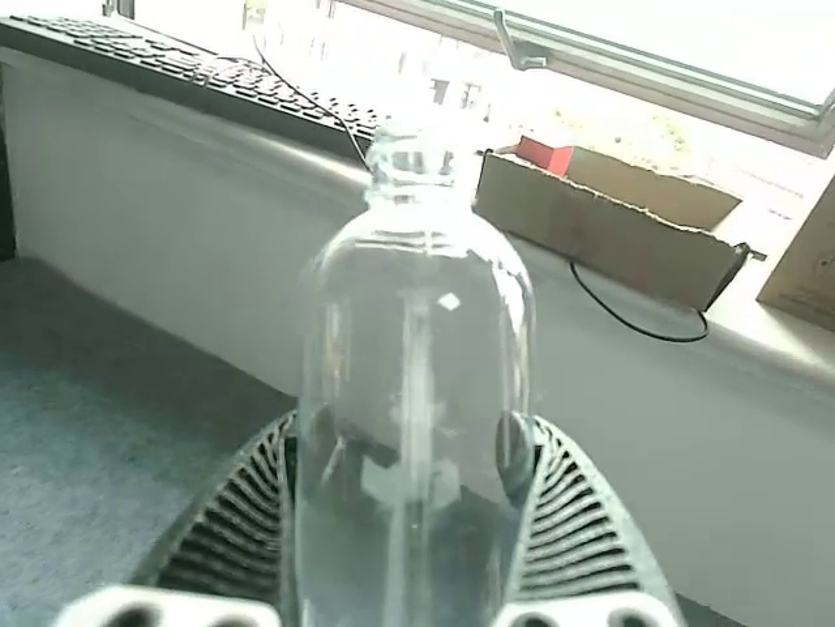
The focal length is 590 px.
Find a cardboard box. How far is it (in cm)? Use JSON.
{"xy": [633, 222], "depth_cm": 39.4}
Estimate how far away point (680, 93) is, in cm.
85.6
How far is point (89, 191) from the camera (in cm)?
67.4
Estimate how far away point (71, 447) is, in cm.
53.1
